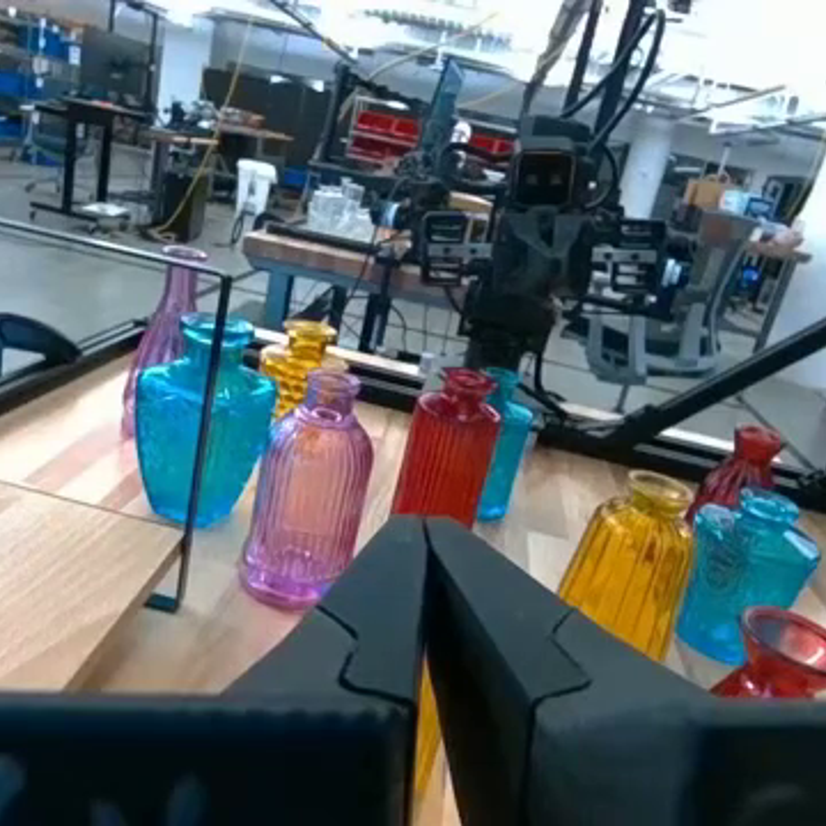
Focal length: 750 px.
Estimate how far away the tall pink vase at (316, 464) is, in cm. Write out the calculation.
Physical size ≈ 13.0 cm
Opposite edges: (287, 606), (336, 372)
Size in the image = √((336 − 287)² + (606 − 372)²) = 239 px
Distance from the camera = focal length × physical size ÷ size in the image = 750 × 13.0 ÷ 239 = 40.8 cm
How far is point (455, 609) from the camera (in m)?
0.082
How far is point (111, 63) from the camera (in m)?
4.414
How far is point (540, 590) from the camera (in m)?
0.079
